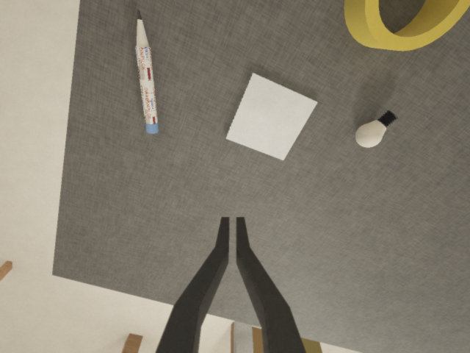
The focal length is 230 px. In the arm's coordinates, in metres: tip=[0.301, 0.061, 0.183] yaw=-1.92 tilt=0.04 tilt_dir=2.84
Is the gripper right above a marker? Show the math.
Marker: at (146, 78)
Going straight down, the gripper lands at: (234, 115)
Gap right in the image ≈ -0.105 m
Gap up in the image ≈ 0.047 m
Image right, in the arm's axes = (cos(yaw), sin(yaw)) = (cos(-1.92), sin(-1.92)) = (-0.342, -0.940)
Image up, in the arm's axes = (-sin(yaw), cos(yaw)) = (0.940, -0.342)
Move = gap right × image right + gap up × image up = -0.105 × (-0.342, -0.940) + 0.047 × (0.940, -0.342) = (0.080, 0.083) m
Target = tip + move = (0.301, 0.061) + (0.080, 0.083) = (0.381, 0.144) m
Distance to move = √(0.080² + 0.083²) = 0.115 m
Lined up (within 0.02 m)? 0.115 ≥ 0.02, so no
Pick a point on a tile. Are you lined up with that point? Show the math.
Tile: at (269, 117)
Going straight down, the gripper lands at: (234, 115)
Gap right in the image ≈ 0.047 m
Gap up in the image ≈ -0.001 m
Image right, in the arm's axes = (cos(yaw), sin(yaw)) = (cos(-1.92), sin(-1.92)) = (-0.342, -0.940)
Image up, in the arm's axes = (-sin(yaw), cos(yaw)) = (0.940, -0.342)
Move = gap right × image right + gap up × image up = 0.047 × (-0.342, -0.940) + (-0.001) × (0.940, -0.342) = (-0.017, -0.044) m
Target = tip + move = (0.301, 0.061) + (-0.017, -0.044) = (0.284, 0.017) m
Distance to move = √((-0.017)² + (-0.044)²) = 0.047 m
Lined up (within 0.02 m)? 0.047 ≥ 0.02, so no
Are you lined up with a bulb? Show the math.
Bulb: at (374, 130)
Going straight down, the gripper lands at: (234, 115)
Gap right in the image ≈ 0.181 m
Gap up in the image ≈ -0.010 m
Image right, in the arm's axes = (cos(yaw), sin(yaw)) = (cos(-1.92), sin(-1.92)) = (-0.342, -0.940)
Image up, in the arm's axes = (-sin(yaw), cos(yaw)) = (0.940, -0.342)
Move = gap right × image right + gap up × image up = 0.181 × (-0.342, -0.940) + (-0.010) × (0.940, -0.342) = (-0.071, -0.167) m
Target = tip + move = (0.301, 0.061) + (-0.071, -0.167) = (0.230, -0.106) m
Distance to move = √((-0.071)² + (-0.167)²) = 0.181 m
Lined up (within 0.02 m)? 0.181 ≥ 0.02, so no
